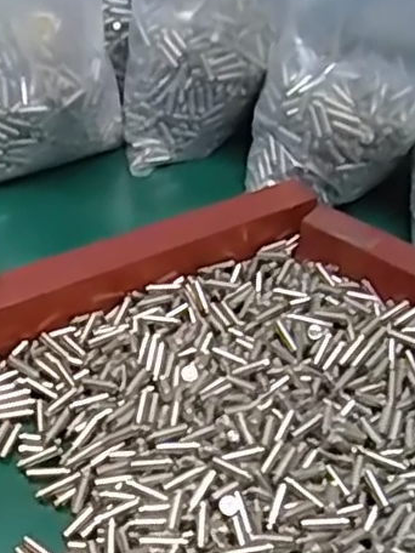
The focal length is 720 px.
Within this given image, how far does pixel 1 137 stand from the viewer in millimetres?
496

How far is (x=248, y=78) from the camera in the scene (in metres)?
0.528

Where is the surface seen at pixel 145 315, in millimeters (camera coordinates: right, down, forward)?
(-37, 23, 418)

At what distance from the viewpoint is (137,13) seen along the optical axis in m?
0.537

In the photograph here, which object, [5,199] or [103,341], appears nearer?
[103,341]

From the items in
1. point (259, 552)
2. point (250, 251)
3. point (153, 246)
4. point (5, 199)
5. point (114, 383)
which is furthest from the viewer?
point (5, 199)

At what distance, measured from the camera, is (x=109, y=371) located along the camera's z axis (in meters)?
0.383

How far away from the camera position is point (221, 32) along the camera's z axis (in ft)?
1.711

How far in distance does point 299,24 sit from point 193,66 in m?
0.080

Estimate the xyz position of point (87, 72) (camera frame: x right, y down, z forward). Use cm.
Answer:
(-8.4, -14.2, 50.4)

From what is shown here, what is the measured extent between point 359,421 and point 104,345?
144 mm

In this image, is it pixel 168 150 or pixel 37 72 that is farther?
pixel 168 150

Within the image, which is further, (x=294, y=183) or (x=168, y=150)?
(x=168, y=150)

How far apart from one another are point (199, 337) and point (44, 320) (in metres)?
0.090

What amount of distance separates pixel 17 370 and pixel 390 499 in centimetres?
20.3

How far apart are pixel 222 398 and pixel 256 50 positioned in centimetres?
28.4

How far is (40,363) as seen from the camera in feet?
1.293

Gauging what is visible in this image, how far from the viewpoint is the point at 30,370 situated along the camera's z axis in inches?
15.31

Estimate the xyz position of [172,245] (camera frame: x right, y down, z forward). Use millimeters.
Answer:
(-21, -18, 432)

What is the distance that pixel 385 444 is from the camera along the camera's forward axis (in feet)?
1.204

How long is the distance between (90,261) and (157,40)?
0.206 m

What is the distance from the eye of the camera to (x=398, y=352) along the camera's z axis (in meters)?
0.413

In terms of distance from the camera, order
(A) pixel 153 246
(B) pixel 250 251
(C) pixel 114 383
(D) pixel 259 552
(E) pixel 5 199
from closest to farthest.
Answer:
1. (D) pixel 259 552
2. (C) pixel 114 383
3. (A) pixel 153 246
4. (B) pixel 250 251
5. (E) pixel 5 199
